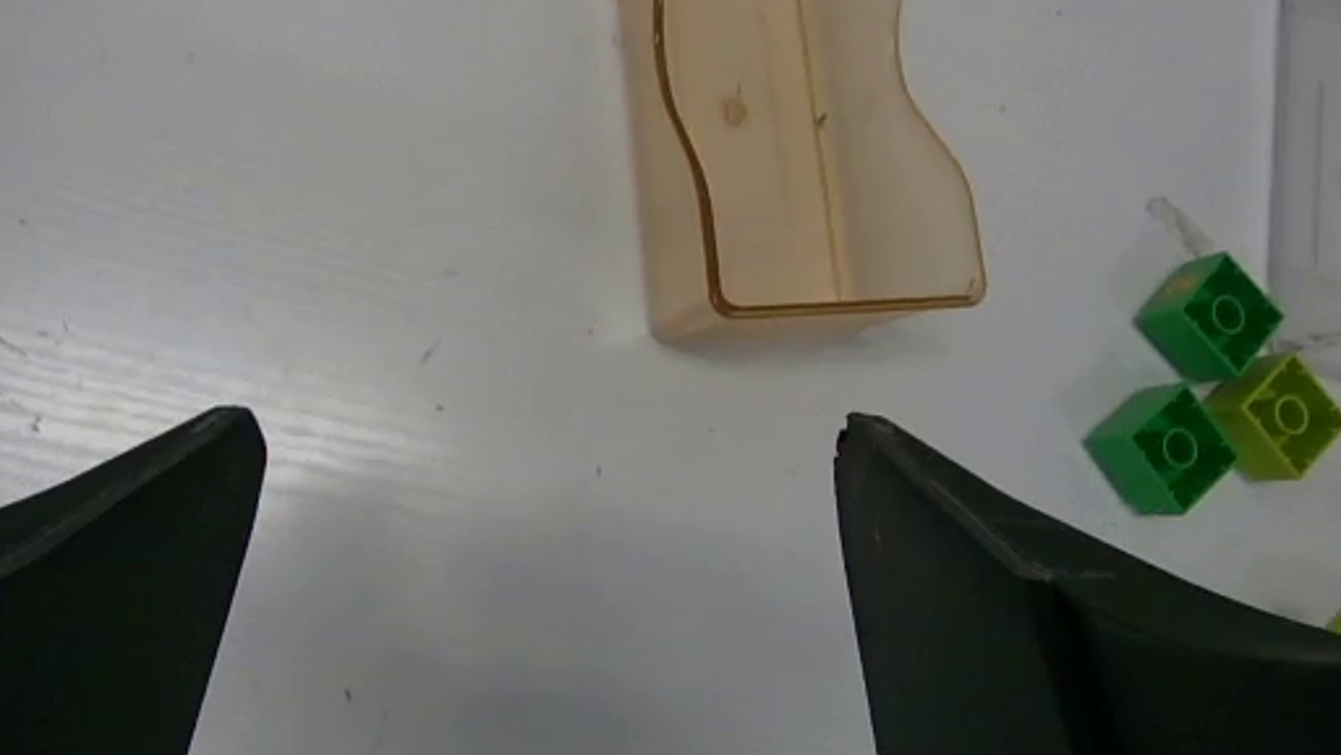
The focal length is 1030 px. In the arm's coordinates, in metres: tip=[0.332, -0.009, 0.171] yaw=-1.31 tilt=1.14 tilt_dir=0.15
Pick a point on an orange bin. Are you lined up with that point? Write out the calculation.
Orange bin: pixel (793, 53)
Spot straight below the gripper: (426, 508)
Error right in the picture ≈ 0.118 m
Error up in the picture ≈ 0.155 m
Picture right, in the arm's axes = (cos(yaw), sin(yaw)) = (cos(-1.31), sin(-1.31)) = (0.258, -0.966)
Picture up, in the arm's axes = (-sin(yaw), cos(yaw)) = (0.966, 0.258)
Move = error right * picture right + error up * picture up = 0.118 * (0.258, -0.966) + 0.155 * (0.966, 0.258) = (0.180, -0.074) m
New position = tip + move = (0.332, -0.009) + (0.180, -0.074) = (0.512, -0.083) m
Length of the move = sqrt(0.180^2 + (-0.074)^2) = 0.195 m
Lined up (within 0.02 m)? 0.195 >= 0.02, so no
